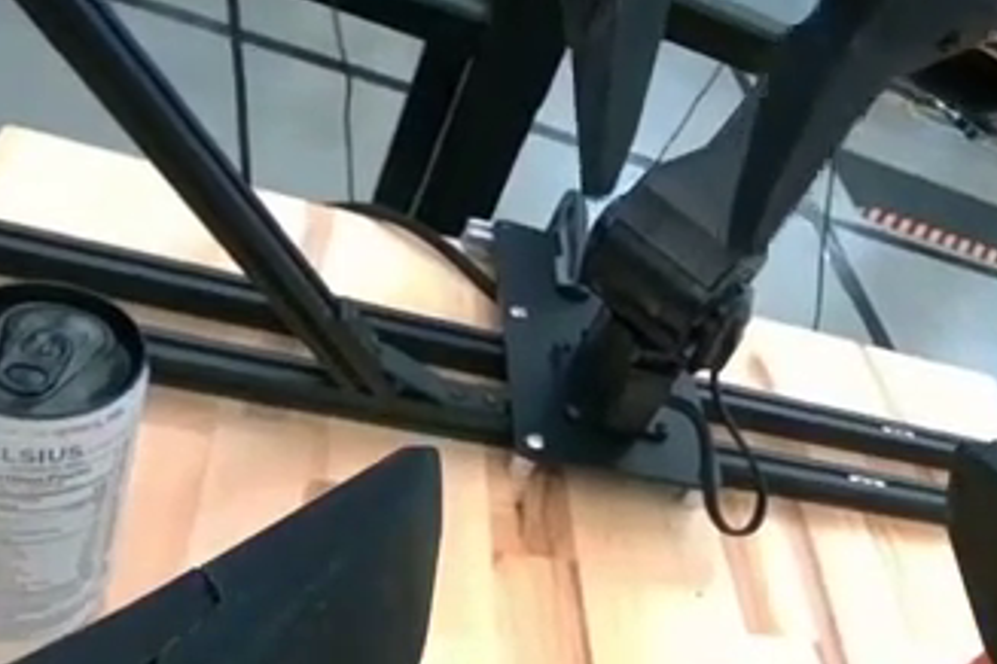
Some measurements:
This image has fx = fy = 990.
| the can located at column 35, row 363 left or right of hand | left |
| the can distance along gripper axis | 0.156 m |
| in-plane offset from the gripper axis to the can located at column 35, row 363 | left by 0.173 m, then down by 0.055 m |
